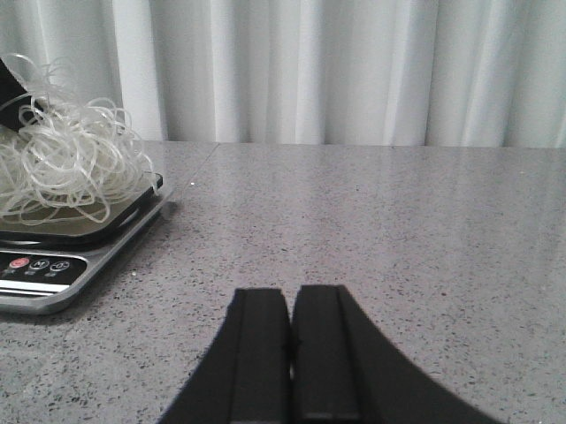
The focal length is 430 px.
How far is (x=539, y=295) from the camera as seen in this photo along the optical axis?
0.306m

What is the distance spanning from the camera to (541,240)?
0.385 meters

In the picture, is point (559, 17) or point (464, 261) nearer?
point (464, 261)

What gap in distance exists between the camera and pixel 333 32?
0.663 m

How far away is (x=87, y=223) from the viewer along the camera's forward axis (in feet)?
1.077

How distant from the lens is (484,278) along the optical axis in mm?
326

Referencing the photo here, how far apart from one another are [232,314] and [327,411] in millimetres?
31

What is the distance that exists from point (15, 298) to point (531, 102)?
71.1 centimetres

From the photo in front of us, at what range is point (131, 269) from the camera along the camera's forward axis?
0.333 m

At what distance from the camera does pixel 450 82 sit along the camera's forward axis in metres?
0.672

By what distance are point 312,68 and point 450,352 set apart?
504mm

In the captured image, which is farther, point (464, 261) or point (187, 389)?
point (464, 261)

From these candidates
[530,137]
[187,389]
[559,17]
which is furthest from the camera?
[530,137]

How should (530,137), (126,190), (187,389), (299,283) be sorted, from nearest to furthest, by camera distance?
(187,389) → (299,283) → (126,190) → (530,137)

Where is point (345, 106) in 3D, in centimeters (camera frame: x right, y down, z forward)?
(10.6, -15.5, 70.9)

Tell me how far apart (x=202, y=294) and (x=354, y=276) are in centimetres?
11.3

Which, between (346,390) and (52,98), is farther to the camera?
(52,98)

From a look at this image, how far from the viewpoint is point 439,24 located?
0.647m

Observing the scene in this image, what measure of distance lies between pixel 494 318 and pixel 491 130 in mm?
480

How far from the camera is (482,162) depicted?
1.999 ft

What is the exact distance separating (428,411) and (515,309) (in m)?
0.268

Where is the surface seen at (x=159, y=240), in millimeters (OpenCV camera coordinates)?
(-105, 34, 380)

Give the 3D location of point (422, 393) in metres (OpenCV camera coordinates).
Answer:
(0.021, 0.029, 0.066)
